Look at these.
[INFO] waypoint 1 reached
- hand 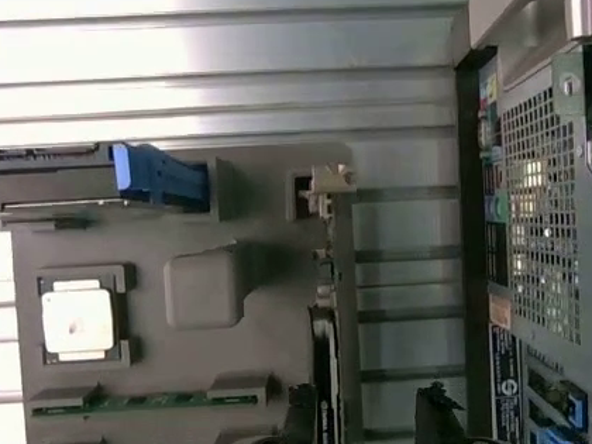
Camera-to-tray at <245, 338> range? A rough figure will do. 36 cm
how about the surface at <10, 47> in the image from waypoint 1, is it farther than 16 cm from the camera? Yes
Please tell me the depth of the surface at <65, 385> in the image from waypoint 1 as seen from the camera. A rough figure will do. 36 cm
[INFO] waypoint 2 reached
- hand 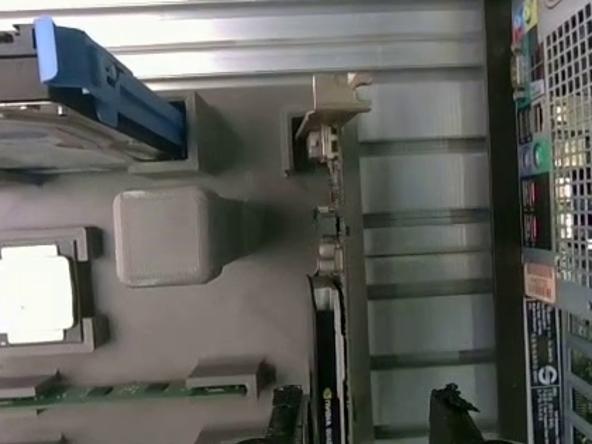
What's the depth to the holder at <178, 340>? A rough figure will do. 31 cm
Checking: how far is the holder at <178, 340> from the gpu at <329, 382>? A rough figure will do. 11 cm
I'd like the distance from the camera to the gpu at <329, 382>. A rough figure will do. 23 cm
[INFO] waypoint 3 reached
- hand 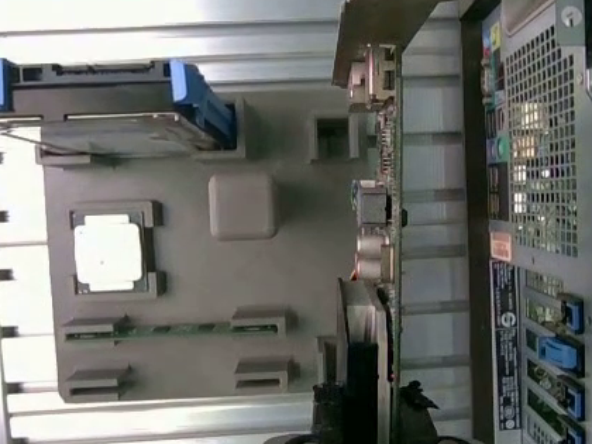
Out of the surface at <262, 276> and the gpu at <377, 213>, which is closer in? The gpu at <377, 213>
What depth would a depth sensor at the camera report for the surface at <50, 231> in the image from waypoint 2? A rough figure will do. 29 cm
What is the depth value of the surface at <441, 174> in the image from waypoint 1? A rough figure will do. 36 cm
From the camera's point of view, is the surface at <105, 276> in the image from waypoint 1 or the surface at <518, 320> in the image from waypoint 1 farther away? The surface at <105, 276> in the image from waypoint 1
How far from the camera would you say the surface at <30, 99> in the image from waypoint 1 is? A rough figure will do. 38 cm
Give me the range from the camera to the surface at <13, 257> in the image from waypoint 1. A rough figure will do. 37 cm
